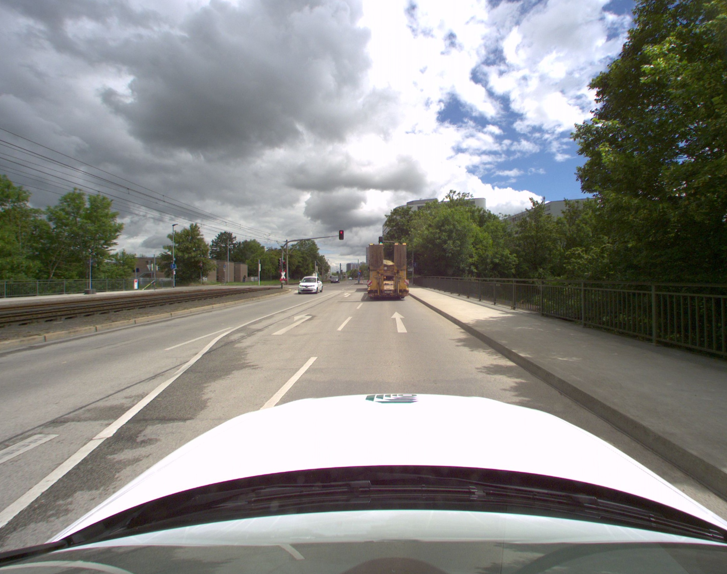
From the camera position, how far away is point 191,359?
6292 millimetres

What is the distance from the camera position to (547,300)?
31.2 feet

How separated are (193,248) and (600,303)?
175ft

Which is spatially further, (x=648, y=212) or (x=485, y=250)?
(x=485, y=250)

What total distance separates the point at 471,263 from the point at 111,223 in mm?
37899

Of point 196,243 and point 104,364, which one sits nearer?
point 104,364

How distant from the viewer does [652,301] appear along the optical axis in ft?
18.4

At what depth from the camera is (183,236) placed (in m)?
48.9

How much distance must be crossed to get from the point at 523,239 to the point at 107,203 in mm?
45096

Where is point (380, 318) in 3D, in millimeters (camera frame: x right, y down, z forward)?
(671, 1105, 11214)

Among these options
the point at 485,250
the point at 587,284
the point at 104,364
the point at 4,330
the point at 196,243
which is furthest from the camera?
the point at 196,243

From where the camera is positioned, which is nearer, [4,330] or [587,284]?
[587,284]

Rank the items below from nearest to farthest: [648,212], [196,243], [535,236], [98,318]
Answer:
[648,212] < [98,318] < [535,236] < [196,243]

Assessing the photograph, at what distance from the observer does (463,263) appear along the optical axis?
35125mm

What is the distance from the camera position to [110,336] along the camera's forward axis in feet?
30.4

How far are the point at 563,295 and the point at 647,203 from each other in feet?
13.1

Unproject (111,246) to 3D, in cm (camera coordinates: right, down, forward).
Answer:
(-2554, -421, 3404)

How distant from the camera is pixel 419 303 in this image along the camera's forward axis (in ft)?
56.7

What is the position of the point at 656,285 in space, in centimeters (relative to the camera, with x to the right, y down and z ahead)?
(563, -2, 557)

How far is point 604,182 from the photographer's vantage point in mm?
6920

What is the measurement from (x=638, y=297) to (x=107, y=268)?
42064 millimetres

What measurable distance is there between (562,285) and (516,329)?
342 cm

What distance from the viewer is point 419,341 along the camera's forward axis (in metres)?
7.26
